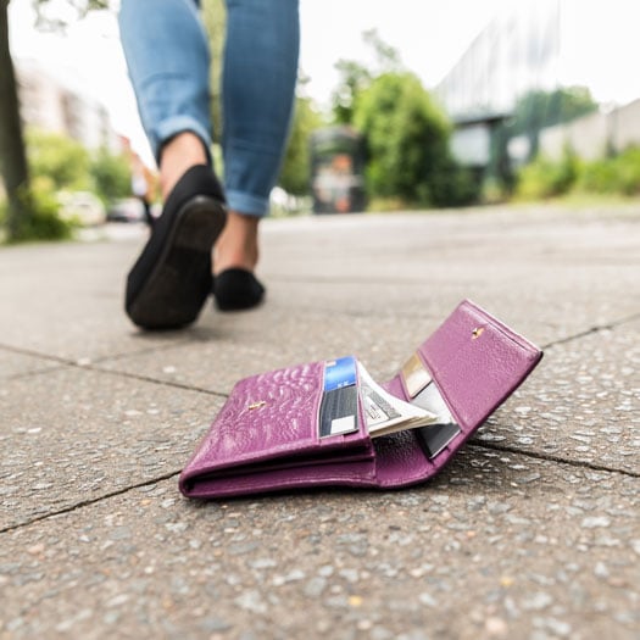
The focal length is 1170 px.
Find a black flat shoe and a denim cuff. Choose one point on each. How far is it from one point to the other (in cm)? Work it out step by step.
Black flat shoe: pixel (178, 255), depth ≈ 145.9 cm
Denim cuff: pixel (176, 129), depth ≈ 150.1 cm
Difference in the image plane ≈ 16.4 cm
Depth difference = 150.1 - 145.9 = 4.2 cm
Distance = sqrt(difference in the image plane^2 + depth difference^2) = sqrt(16.4^2 + 4.2^2) = 16.9 cm
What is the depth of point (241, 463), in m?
0.928
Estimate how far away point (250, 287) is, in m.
1.816
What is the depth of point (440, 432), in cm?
94.2
